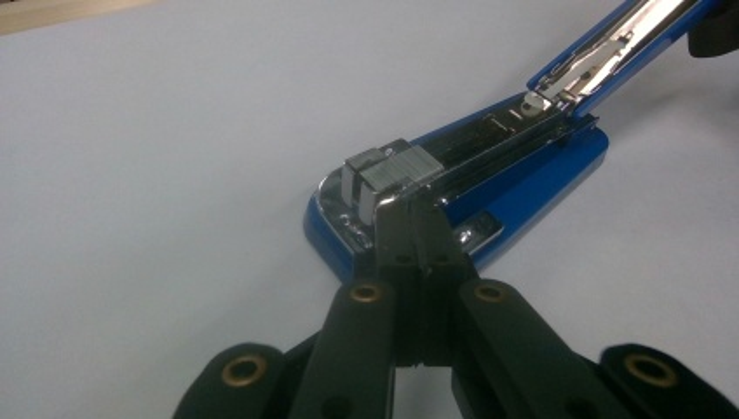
| estimated depth of pixel (680, 257) (mm) | 139 |
| proximity winner pixel (358, 210) vs pixel (678, 255) | pixel (358, 210) |
| true distance pixel (563, 151) to pixel (358, 210) (mm) | 101 |
| distance between pixel (680, 257) and pixel (58, 367) (mm) | 206 |
| pixel (58, 367) depth value (mm) | 103 |
| 3D distance between pixel (51, 21) and pixel (183, 358) (mm) | 263 |
| pixel (563, 151) camera range (mm) | 154 |
| depth of pixel (183, 358) (mm) | 106 |
